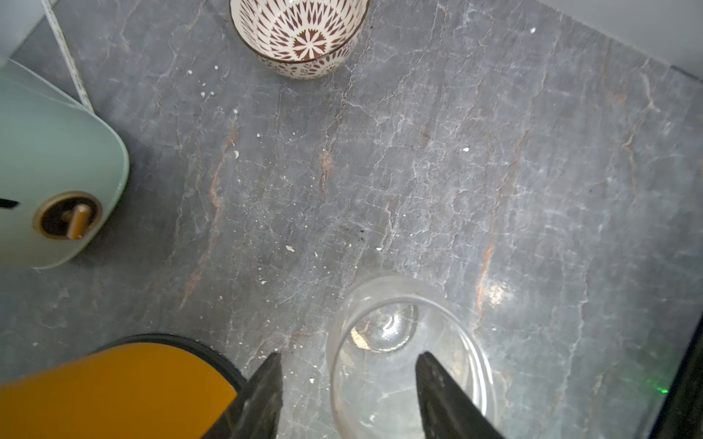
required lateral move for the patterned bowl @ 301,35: left
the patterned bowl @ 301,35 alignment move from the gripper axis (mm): left 47, then up 133
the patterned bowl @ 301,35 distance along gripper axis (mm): 234
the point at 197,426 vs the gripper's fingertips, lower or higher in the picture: lower
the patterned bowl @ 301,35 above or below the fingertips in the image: above
